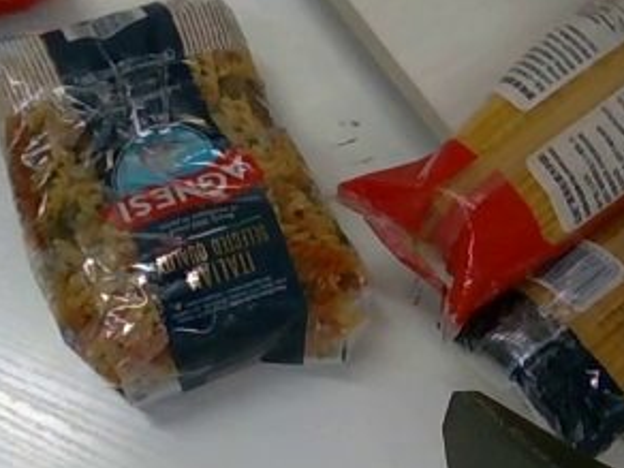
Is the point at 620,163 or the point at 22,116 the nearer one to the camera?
the point at 620,163

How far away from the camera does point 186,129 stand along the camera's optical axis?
385 mm

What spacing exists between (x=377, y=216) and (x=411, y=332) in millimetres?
100

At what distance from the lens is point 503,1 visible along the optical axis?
41.4 cm

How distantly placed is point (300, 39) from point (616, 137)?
199 mm

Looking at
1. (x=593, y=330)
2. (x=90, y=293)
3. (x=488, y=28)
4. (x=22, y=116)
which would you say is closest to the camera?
(x=593, y=330)

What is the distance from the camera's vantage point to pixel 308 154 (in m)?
0.451

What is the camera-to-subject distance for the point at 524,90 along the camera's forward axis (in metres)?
0.344

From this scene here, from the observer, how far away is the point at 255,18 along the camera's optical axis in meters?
0.479

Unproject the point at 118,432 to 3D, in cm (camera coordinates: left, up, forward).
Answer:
(9.2, -9.5, 38.9)

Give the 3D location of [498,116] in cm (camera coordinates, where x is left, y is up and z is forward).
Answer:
(-7.2, 4.5, 34.0)

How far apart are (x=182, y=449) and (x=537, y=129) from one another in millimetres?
212

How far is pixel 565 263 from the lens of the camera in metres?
0.339

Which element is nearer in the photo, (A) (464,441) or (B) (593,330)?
(A) (464,441)

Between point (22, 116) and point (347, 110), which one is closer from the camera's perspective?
point (22, 116)

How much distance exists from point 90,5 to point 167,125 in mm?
131

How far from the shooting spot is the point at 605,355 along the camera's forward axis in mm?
320

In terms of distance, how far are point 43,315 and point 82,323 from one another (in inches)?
2.45

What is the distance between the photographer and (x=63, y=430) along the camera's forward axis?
38.6cm

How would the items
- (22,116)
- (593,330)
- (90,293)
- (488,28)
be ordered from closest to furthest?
(593,330)
(90,293)
(22,116)
(488,28)

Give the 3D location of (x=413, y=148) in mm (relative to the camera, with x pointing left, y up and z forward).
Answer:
(-53, 45, 458)

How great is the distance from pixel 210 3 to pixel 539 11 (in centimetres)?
15.7

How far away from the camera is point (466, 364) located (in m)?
0.419
